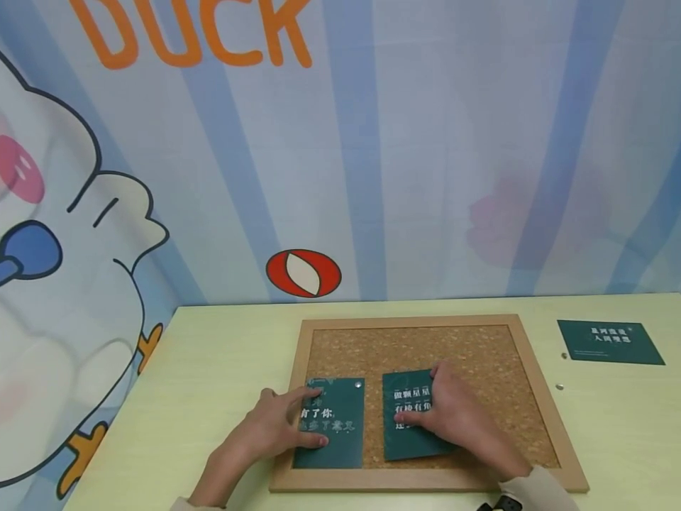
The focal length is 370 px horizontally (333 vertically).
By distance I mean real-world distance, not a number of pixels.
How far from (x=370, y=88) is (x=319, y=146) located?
11.0cm

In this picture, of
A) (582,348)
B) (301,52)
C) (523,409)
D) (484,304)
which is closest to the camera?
(301,52)

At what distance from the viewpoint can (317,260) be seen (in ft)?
2.22

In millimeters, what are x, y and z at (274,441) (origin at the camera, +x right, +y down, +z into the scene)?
(-78, 244, 443)

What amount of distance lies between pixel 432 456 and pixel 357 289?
33.8 cm

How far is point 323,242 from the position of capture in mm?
643

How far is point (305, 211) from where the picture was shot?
60.1 centimetres

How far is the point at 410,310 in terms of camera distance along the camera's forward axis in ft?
2.26

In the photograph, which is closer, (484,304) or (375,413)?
(375,413)

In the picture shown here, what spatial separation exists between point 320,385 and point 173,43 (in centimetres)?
54.7

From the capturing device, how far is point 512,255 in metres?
0.64

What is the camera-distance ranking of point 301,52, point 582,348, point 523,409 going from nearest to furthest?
point 301,52
point 523,409
point 582,348

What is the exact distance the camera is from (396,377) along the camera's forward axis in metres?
0.57

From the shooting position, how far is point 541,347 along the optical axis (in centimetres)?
60.3

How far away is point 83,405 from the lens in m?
0.53

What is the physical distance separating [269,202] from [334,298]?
0.27 m

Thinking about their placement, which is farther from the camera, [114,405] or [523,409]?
[114,405]

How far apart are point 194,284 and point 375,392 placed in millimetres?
417

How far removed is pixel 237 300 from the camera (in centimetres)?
77.2

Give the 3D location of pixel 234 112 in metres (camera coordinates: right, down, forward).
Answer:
(-0.140, -0.209, 0.498)

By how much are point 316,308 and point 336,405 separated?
0.772 feet

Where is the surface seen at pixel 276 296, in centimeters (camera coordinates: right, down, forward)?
(-13.1, 9.2, 76.2)

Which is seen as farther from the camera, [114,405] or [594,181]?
[114,405]
